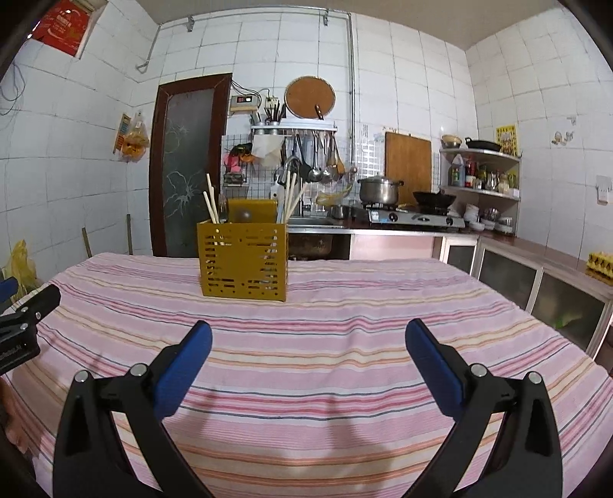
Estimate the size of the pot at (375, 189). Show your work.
Physical size ≈ 23.2 cm
Edges: (359, 189), (398, 191)
Size in pixels = sqrt((398 - 359)^2 + (191 - 189)^2) = 39 px
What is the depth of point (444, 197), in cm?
130.4
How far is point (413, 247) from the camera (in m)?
1.279
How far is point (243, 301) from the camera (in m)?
0.372
